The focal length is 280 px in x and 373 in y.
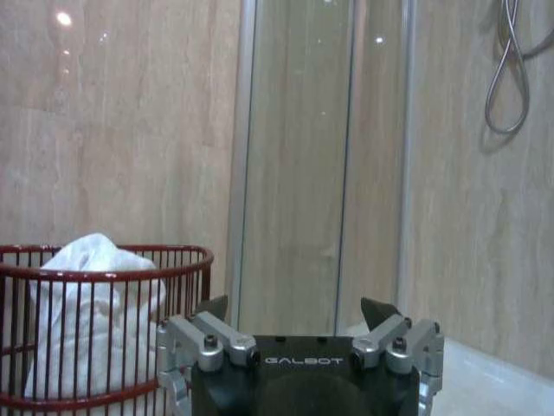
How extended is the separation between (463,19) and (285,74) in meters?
0.846

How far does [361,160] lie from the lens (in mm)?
1009

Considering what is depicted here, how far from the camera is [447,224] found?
1115 mm

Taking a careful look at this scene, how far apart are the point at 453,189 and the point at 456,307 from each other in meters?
0.342

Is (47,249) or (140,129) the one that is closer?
(47,249)

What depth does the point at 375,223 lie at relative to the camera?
1062mm

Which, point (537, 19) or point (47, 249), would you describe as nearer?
point (47, 249)

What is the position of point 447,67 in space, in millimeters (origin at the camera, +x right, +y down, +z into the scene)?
(693, -441, 1156)

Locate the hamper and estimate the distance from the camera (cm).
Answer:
(95, 339), 40.3 cm

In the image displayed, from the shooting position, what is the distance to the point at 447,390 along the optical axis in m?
0.815

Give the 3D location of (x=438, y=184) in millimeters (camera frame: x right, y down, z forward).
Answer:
(650, -79, 1151)

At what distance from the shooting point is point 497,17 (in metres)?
1.041

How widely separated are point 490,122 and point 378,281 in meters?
0.598

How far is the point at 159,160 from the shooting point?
24.77 inches

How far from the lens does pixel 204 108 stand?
680 millimetres

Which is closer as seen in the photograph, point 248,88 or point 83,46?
point 83,46

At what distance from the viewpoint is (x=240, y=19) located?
2.372 ft

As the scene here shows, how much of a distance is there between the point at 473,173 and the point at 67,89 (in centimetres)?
125.7
